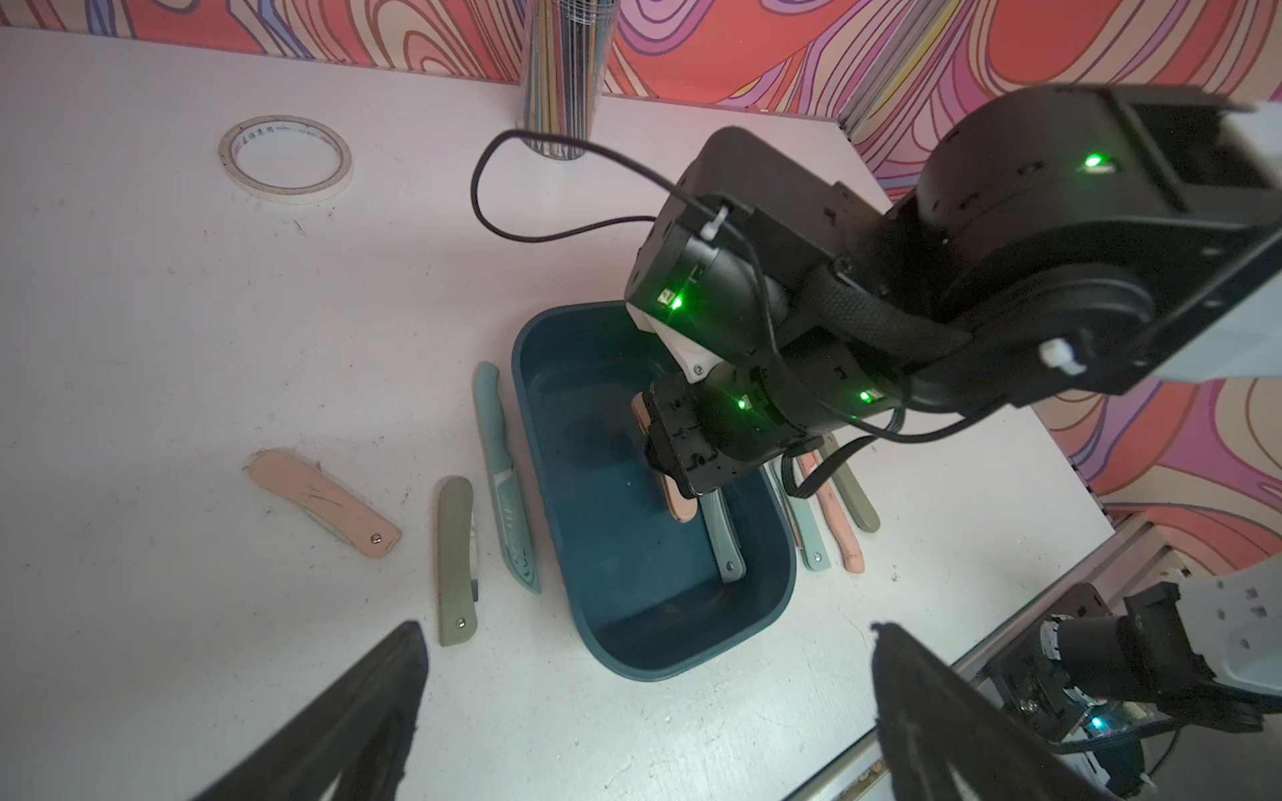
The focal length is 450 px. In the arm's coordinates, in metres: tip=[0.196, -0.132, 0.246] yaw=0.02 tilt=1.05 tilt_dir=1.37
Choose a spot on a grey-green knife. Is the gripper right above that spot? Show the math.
Grey-green knife: pixel (505, 485)
Going straight down, the gripper lands at: (514, 667)
Error right in the picture ≈ -0.022 m
Error up in the picture ≈ 0.106 m
Picture right, in the arm's axes = (cos(yaw), sin(yaw)) = (cos(0.02), sin(0.02)) = (1.000, 0.020)
Picture up, in the arm's axes = (-sin(yaw), cos(yaw)) = (-0.020, 1.000)
Move = error right × picture right + error up × picture up = -0.022 × (1.000, 0.020) + 0.106 × (-0.020, 1.000) = (-0.024, 0.106) m
New position = tip + move = (0.196, -0.132) + (-0.024, 0.106) = (0.172, -0.026) m
Distance to move = √((-0.024)² + 0.106²) = 0.109 m
Lined up (within 0.02 m)? 0.109 ≥ 0.02, so no
